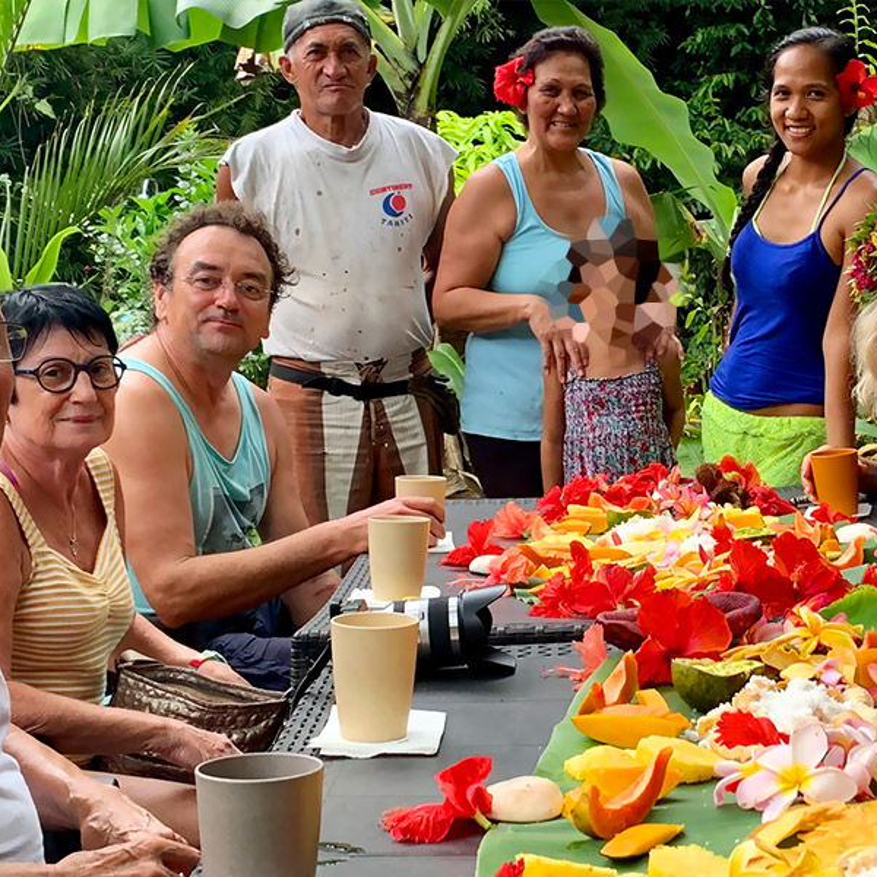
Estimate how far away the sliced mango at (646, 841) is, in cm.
157.2
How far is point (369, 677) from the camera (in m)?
1.97
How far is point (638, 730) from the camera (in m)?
1.90
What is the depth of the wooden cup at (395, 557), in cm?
288.5
